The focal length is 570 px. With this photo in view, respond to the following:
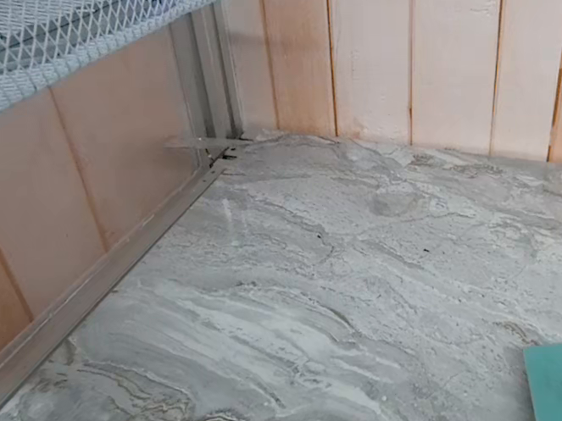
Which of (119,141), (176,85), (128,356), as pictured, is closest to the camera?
(128,356)

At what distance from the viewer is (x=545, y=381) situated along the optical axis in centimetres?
24.3

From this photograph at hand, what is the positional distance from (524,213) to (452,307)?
4.10 inches

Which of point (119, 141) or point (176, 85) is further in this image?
point (176, 85)

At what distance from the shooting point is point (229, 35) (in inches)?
20.48

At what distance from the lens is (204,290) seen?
1.112 feet

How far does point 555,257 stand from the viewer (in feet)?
1.034

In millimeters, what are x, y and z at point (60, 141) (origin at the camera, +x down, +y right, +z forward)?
(-38, -129, 416)

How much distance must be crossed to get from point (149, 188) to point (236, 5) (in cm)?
15.5

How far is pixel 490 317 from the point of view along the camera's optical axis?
28.4cm

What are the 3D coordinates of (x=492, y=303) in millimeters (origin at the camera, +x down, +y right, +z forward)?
(48, 114, 292)

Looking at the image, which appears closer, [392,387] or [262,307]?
[392,387]

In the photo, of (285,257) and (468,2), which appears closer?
(285,257)

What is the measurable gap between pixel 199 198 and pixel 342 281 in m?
0.144

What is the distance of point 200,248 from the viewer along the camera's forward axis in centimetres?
37.2

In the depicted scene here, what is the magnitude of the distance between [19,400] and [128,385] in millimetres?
46

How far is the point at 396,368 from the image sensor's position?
26.9 centimetres

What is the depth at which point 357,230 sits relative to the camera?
0.366m

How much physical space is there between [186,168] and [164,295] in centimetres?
19.6

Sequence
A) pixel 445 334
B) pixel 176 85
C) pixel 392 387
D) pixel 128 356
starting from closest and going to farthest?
pixel 392 387, pixel 445 334, pixel 128 356, pixel 176 85

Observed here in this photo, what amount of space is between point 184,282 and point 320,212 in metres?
0.096

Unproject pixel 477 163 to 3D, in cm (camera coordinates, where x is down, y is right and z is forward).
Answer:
(-3.4, 14.9, 41.7)

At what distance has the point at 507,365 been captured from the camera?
0.257 m
